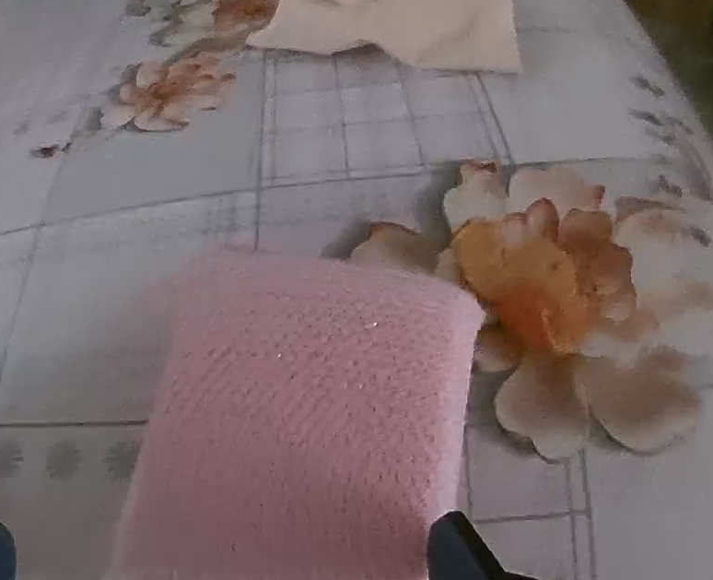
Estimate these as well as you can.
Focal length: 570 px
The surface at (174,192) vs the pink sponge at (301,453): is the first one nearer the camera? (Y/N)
N
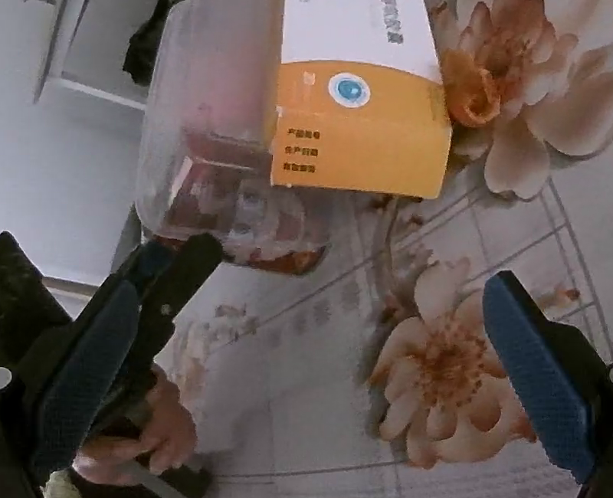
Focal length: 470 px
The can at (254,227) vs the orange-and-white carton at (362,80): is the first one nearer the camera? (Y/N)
N
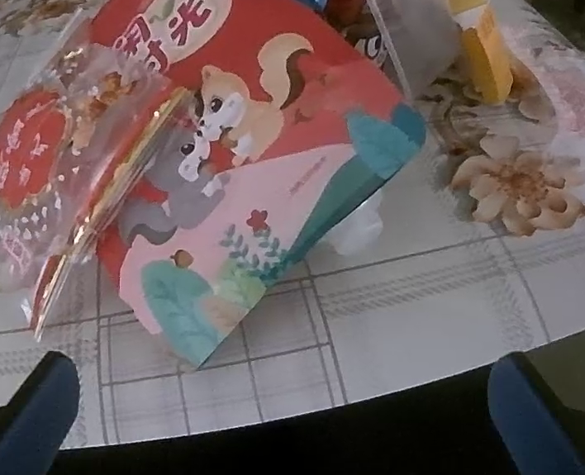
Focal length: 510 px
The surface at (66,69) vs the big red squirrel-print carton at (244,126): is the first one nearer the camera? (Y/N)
N
